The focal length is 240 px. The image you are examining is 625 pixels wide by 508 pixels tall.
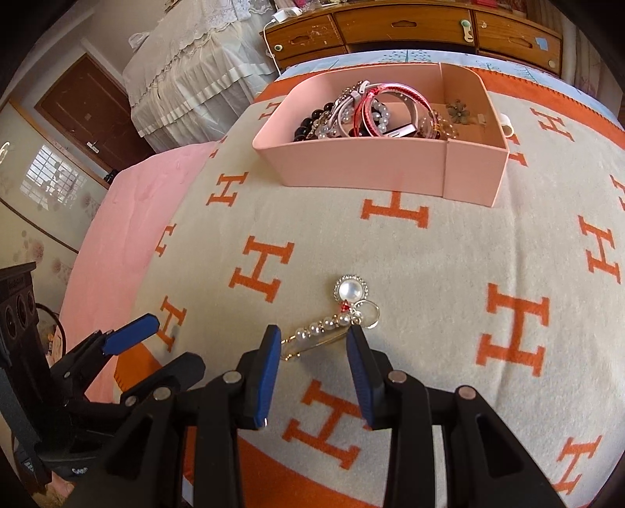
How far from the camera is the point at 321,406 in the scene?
0.119 m

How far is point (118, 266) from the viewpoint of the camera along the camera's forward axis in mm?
579

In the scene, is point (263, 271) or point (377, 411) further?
point (263, 271)

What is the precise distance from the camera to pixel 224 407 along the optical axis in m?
0.062

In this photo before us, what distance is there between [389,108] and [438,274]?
17.7 centimetres

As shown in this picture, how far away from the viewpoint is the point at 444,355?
0.105m

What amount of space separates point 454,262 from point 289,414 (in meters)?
0.131

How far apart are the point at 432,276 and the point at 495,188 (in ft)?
0.226

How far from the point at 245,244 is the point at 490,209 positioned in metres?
0.184

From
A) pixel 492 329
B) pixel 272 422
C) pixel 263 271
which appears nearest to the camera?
pixel 492 329

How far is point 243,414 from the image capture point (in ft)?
0.206

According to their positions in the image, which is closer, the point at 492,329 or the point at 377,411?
the point at 377,411

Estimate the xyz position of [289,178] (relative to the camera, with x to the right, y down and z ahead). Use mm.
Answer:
(-19, -73, 182)

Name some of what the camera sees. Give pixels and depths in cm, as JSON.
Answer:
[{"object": "H-patterned blanket", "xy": [430, 266], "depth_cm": 12.6}, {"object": "pink box", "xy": [363, 164], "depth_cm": 14.0}, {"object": "pearl brooch pin", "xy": [352, 290], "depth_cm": 13.5}]

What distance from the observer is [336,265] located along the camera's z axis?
0.490 feet

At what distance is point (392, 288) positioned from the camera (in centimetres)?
13.0

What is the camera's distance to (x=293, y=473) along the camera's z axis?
0.106 m

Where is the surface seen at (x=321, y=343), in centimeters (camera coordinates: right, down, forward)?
(0.5, 4.3, 13.3)
